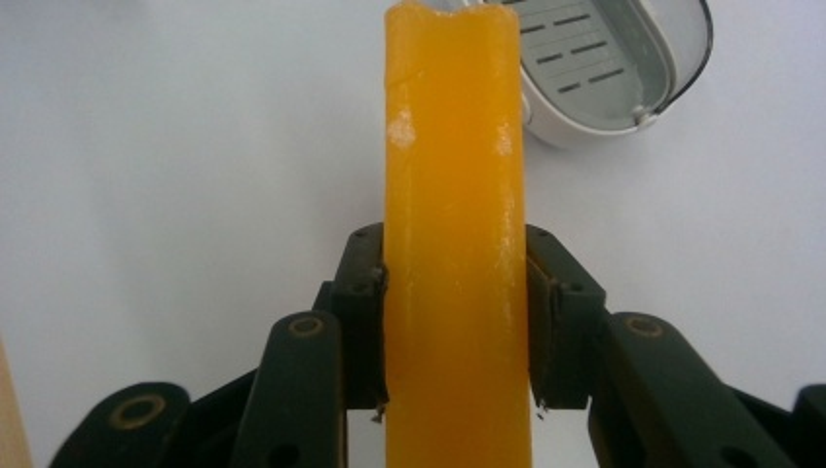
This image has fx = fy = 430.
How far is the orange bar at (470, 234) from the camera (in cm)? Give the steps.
Physical size: about 2.8 cm
Edge pixels: (384, 236), (523, 233)
Size in pixels = sqrt((523 - 384)^2 + (236 - 233)^2) = 139 px
Distance from the camera = focal length * physical size / size in pixels = 430 * 2.8 / 139 = 8.7 cm
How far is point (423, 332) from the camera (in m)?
0.083
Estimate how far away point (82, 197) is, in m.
0.209
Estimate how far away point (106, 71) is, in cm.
22.0
